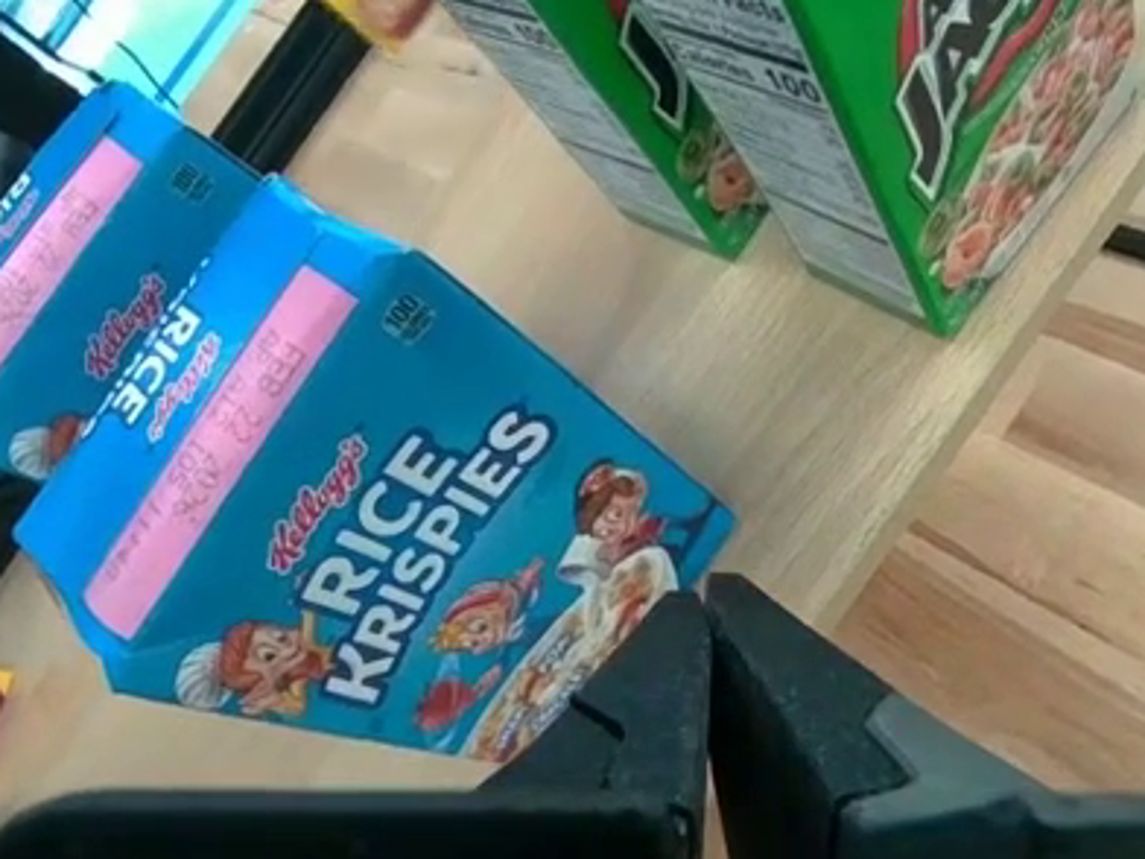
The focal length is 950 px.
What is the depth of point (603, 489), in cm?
17.9
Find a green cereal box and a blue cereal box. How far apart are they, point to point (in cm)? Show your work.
Green cereal box: pixel (901, 54), depth ≈ 14.9 cm
Blue cereal box: pixel (354, 533), depth ≈ 14.3 cm
Difference in the image plane ≈ 11.3 cm
Depth difference = 14.9 - 14.3 = 0.6 cm
Distance = √(difference in the image plane² + depth difference²) = √(11.3² + 0.6²) = 11.3 cm
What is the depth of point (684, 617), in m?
0.090
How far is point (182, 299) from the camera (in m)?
0.139
